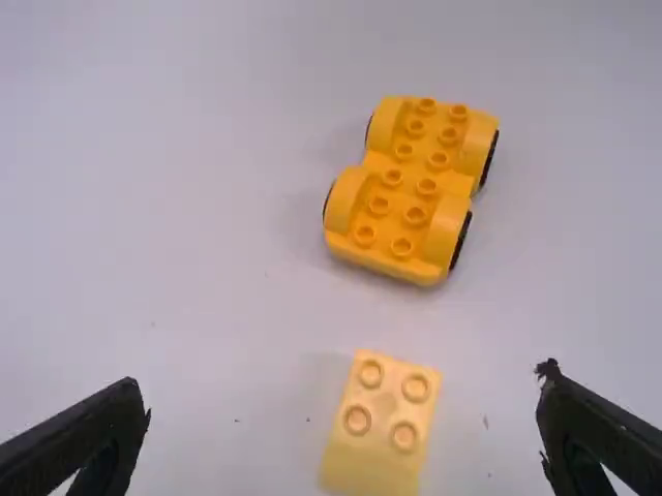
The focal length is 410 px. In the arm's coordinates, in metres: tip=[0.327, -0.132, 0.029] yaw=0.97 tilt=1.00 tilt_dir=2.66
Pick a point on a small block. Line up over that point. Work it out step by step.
Small block: pixel (385, 426)
Where the gripper would land: (364, 422)
Gap right in the picture ≈ 0.006 m
Gap up in the picture ≈ 0.000 m
Picture right, in the arm's axes = (cos(yaw), sin(yaw)) = (cos(0.97), sin(0.97)) = (0.565, 0.825)
Picture up, in the arm's axes = (-sin(yaw), cos(yaw)) = (-0.825, 0.565)
Move = gap right × picture right + gap up × picture up = 0.006 × (0.565, 0.825) + 0.000 × (-0.825, 0.565) = (0.003, 0.005) m
Target = tip + move = (0.327, -0.132) + (0.003, 0.005) = (0.330, -0.127) m
Distance to move = √(0.003² + 0.005²) = 0.006 m
Lined up before the move (within 0.02 m)? 0.006 < 0.02, so yes
